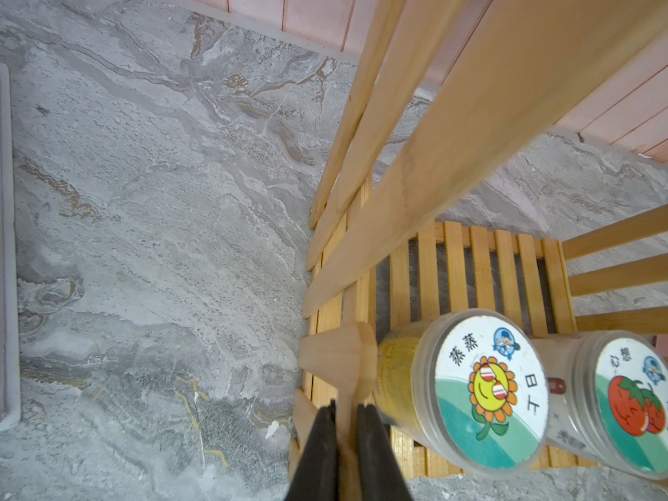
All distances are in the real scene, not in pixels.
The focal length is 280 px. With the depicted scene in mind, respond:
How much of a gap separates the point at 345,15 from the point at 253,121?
0.171m

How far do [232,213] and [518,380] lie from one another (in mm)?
240

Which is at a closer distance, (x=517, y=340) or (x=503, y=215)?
(x=517, y=340)

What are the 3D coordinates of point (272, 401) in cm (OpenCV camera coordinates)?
(-4.8, 11.1, 22.0)

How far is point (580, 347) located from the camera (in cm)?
17.5

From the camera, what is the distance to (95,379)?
0.665ft

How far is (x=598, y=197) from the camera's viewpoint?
36.8cm

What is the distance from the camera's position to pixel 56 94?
25.2 cm

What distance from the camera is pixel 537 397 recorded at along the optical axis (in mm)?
149

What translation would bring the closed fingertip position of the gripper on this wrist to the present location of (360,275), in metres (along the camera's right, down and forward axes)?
(0.005, -0.044, 0.008)

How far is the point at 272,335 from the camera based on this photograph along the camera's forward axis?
0.766 feet

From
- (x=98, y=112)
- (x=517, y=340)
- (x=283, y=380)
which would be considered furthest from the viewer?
(x=98, y=112)

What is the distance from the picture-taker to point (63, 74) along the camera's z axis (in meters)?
0.258

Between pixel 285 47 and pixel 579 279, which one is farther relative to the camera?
pixel 285 47

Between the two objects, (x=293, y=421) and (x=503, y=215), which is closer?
(x=293, y=421)

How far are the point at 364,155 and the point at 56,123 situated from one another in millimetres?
283

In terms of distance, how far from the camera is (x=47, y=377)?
198mm

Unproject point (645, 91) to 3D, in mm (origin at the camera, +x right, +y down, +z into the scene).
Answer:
(420, -201, 361)

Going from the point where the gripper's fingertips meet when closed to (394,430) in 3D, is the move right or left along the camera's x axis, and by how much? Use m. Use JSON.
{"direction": "right", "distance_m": 0.040}

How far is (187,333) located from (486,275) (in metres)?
0.265

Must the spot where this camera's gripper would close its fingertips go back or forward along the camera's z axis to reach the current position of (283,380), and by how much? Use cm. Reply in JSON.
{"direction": "forward", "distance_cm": 13.2}

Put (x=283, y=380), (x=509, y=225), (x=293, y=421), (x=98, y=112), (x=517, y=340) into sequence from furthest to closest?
1. (x=509, y=225)
2. (x=98, y=112)
3. (x=283, y=380)
4. (x=293, y=421)
5. (x=517, y=340)

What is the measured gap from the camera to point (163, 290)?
22.7 centimetres

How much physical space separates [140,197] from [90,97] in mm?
100

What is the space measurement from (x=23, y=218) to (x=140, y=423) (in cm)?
16.8

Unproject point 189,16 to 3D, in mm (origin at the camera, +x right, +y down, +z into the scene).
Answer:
(-149, -228, 304)

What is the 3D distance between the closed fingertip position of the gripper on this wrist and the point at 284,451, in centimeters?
15.5
